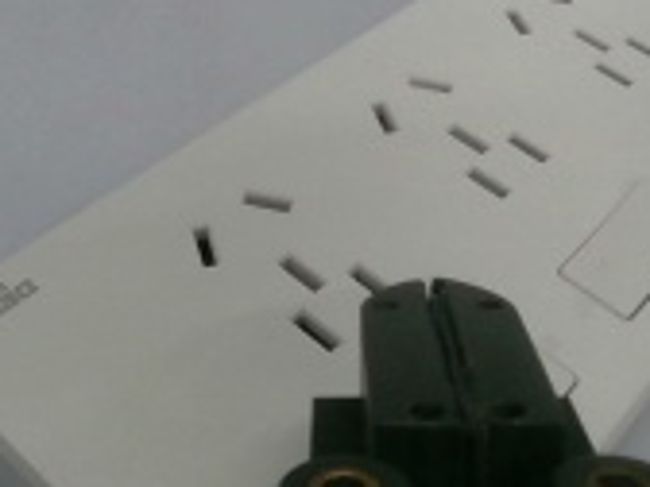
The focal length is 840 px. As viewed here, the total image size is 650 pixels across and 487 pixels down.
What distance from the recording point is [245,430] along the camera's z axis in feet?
0.372

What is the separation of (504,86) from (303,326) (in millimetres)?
69

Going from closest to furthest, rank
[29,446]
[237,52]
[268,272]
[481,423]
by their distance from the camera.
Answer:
[481,423], [29,446], [268,272], [237,52]

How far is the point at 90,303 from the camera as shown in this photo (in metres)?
0.125

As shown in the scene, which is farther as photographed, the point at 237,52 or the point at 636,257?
the point at 237,52

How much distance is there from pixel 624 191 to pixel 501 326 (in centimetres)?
6.8

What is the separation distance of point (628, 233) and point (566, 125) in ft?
0.090

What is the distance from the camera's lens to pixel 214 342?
0.401ft

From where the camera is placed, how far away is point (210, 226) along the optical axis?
13.7cm

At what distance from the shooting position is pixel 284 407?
116 millimetres

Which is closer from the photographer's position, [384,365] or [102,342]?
[384,365]

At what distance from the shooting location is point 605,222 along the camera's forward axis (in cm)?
14.4

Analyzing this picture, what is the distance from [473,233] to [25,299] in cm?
7.1

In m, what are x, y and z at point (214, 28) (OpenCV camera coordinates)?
(-0.027, -0.052, 0.210)

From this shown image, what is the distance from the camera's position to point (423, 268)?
13.4cm

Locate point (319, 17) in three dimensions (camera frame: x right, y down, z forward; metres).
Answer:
(-0.001, -0.057, 0.216)

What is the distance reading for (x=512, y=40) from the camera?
176 mm
